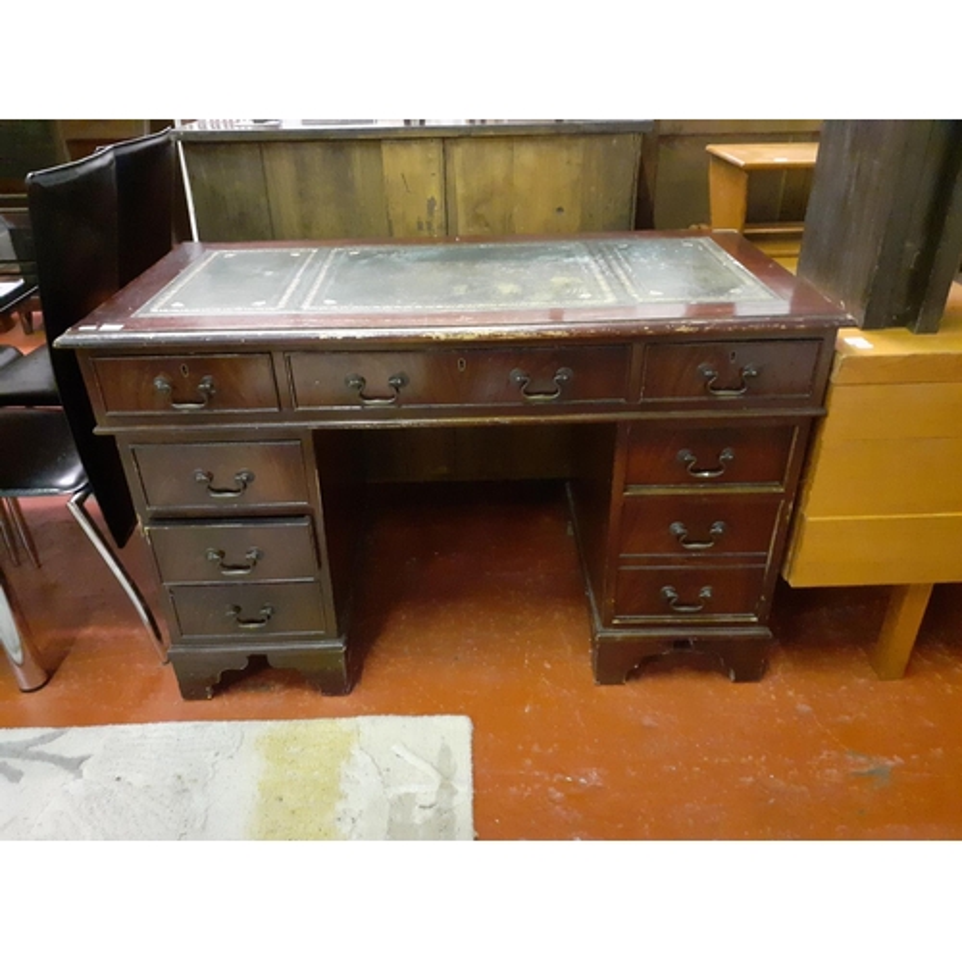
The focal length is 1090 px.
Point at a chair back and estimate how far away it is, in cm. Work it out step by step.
Location: (74, 297)
Opposite edges: (66, 166), (120, 543)
Size in pixels = √((120 - 66)² + (543 - 166)²) = 381 px
Physical size ≈ 62.6 cm
Depth = focal length · physical size / size in pixels = 1090 · 62.6 / 381 = 179.1 cm
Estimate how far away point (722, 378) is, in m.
1.677
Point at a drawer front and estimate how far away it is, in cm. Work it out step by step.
Location: (458, 378)
Opposite edges: (293, 381), (624, 374)
Size in pixels = √((624 - 293)² + (381 - 374)²) = 331 px
Physical size ≈ 50.9 cm
Depth = focal length · physical size / size in pixels = 1090 · 50.9 / 331 = 167.6 cm
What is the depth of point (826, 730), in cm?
190.0
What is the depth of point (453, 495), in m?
2.580
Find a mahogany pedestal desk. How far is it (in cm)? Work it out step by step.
Location: (462, 349)
Opposite edges: (99, 430), (820, 412)
Size in pixels = √((820 - 99)² + (430 - 412)²) = 721 px
Physical size ≈ 116.3 cm
Depth = focal length · physical size / size in pixels = 1090 · 116.3 / 721 = 175.8 cm
